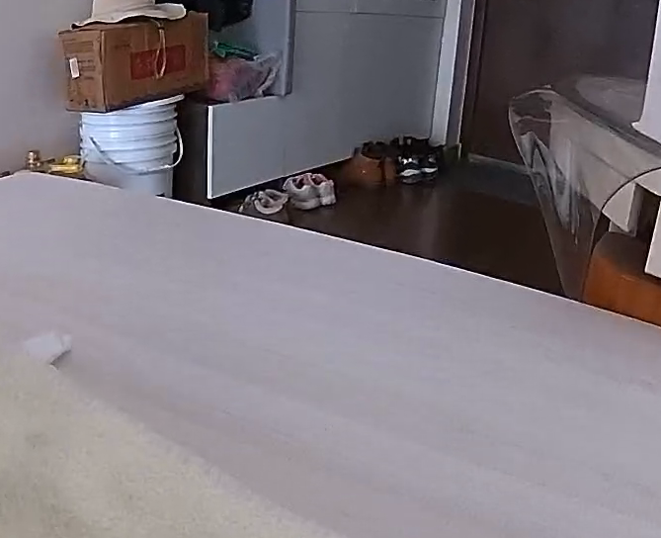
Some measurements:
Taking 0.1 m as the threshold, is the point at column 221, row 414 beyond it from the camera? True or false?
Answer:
True.
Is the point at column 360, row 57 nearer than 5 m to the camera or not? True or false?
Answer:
True.
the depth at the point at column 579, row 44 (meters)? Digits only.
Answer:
3.10
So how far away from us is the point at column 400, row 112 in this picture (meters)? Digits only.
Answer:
3.21
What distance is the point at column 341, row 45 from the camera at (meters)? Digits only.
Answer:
2.69
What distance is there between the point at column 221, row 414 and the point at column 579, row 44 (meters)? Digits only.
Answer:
3.26
